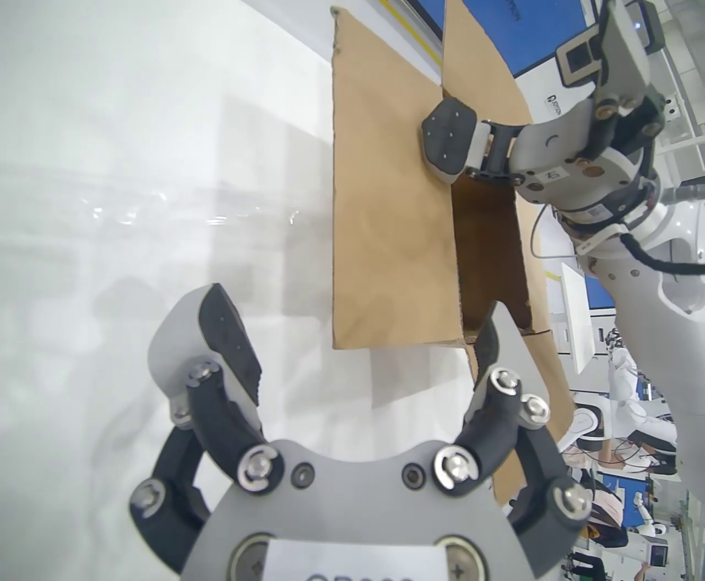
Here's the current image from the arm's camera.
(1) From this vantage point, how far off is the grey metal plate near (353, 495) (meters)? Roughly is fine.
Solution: ~0.06 m
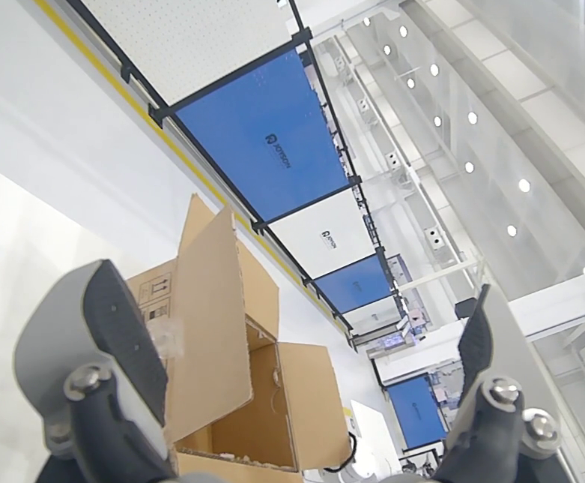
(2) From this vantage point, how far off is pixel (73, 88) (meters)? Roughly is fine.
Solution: ~1.81 m
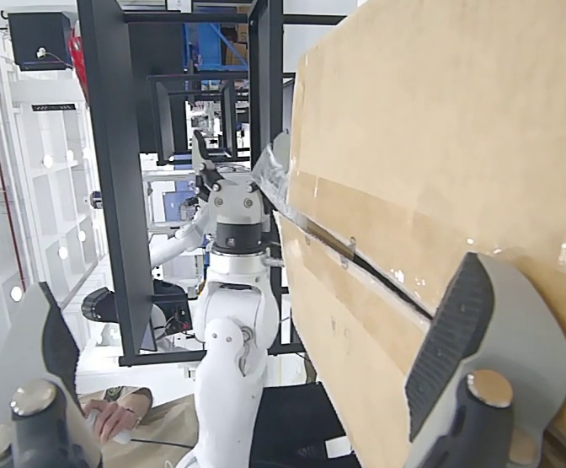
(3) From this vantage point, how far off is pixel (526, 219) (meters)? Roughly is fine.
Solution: ~0.10 m
